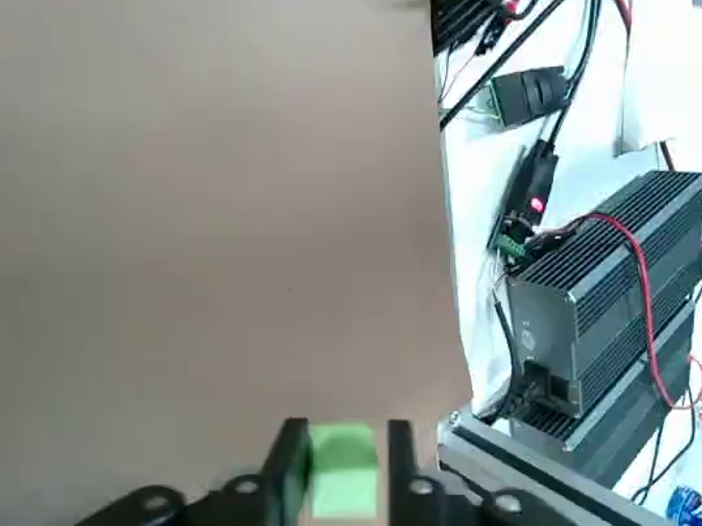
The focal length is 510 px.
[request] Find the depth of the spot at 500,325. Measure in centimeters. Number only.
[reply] 39.1
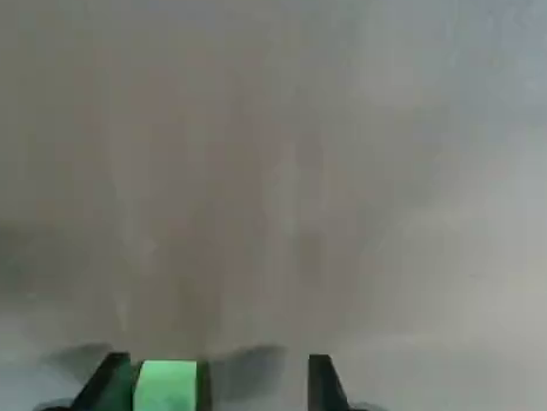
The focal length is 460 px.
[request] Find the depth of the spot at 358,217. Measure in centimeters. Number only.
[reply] 15.5
